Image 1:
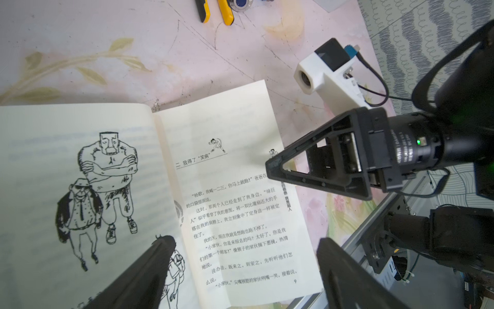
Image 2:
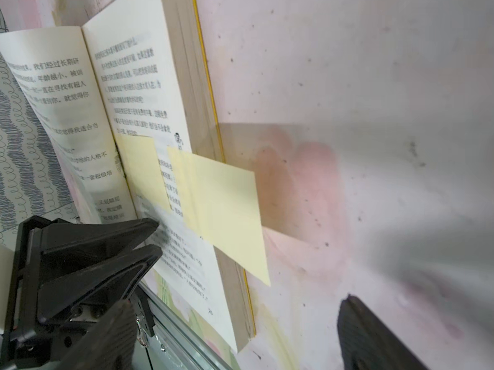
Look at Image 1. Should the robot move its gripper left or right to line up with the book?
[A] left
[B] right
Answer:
[A] left
